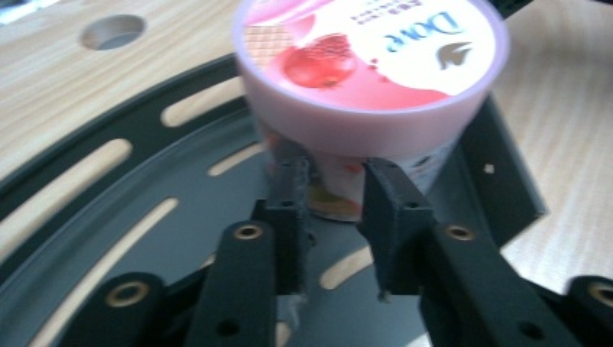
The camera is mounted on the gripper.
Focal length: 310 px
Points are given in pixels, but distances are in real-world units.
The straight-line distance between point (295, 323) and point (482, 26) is 0.130 m.
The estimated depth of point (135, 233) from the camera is 0.146 m.
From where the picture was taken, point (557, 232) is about 0.142 m away.
